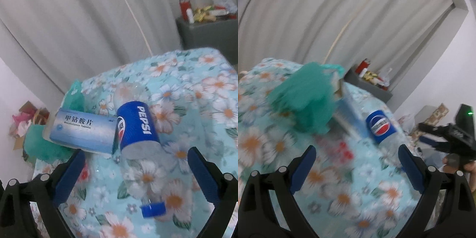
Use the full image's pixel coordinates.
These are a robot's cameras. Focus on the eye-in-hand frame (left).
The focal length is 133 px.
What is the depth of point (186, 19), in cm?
71.2
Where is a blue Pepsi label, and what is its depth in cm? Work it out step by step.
Pixel: (136, 126)
Edges: (117, 128), (153, 120)
Size in pixels = sqrt((153 - 117)**2 + (128 - 120)**2) = 37 px
Real size ~ 5.6 cm
Depth = focal length * real size / size in pixels = 133 * 5.6 / 37 = 20.1 cm
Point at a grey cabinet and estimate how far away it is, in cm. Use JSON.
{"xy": [216, 34], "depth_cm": 63.5}
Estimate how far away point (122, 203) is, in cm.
17.5
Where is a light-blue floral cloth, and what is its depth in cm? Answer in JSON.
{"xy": [218, 104], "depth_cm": 21.4}
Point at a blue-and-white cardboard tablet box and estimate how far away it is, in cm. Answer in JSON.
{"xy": [82, 132], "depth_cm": 23.4}
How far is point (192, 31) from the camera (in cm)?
64.7
